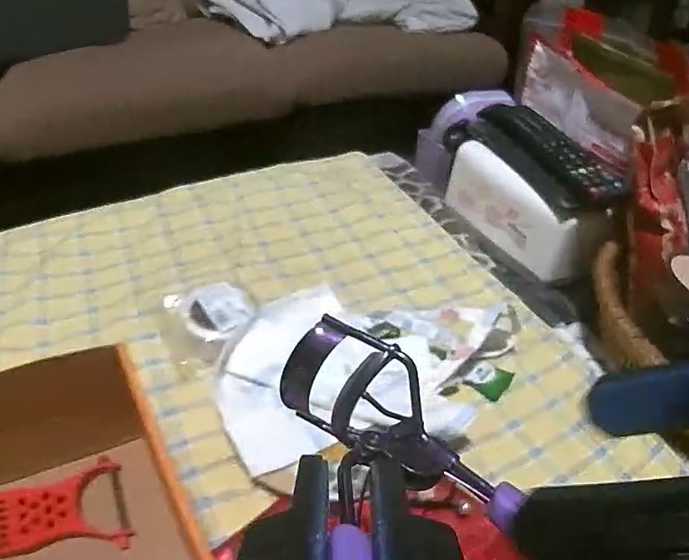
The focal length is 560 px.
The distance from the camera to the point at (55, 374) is thirty-one centimetres.
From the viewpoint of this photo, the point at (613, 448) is forty centimetres away.
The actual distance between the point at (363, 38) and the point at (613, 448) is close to one hundred seventeen centimetres.
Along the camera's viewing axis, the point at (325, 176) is seventy-one centimetres out.
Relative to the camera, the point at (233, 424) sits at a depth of thirty-eight centimetres.
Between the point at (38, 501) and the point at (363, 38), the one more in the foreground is the point at (38, 501).
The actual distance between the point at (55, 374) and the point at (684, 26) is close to three hundred forty-two centimetres.
